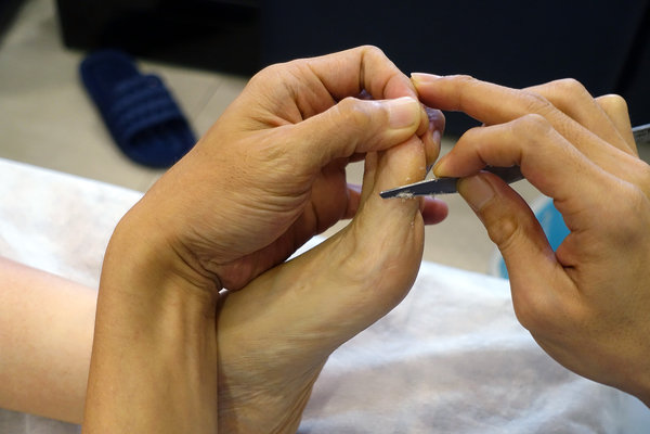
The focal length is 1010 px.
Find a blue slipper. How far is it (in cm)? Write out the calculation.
Pixel: (137, 110)
Edges: (90, 54), (178, 160)
Apparent span = √((178 − 90)² + (160 − 54)²) = 138 px
Physical span ≈ 20.0 cm
Distance from the camera = focal length × physical span ÷ apparent span = 1010 × 20.0 ÷ 138 = 146.4 cm
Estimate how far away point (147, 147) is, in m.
1.45
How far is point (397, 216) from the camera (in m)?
0.71
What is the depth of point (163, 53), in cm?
162.1
